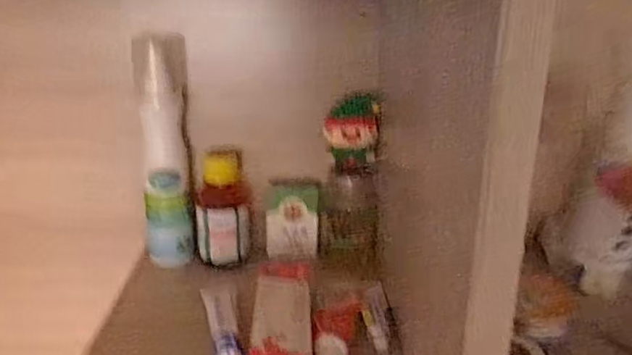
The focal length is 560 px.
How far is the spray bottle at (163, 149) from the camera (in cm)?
49.2
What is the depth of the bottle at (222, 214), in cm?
50.9
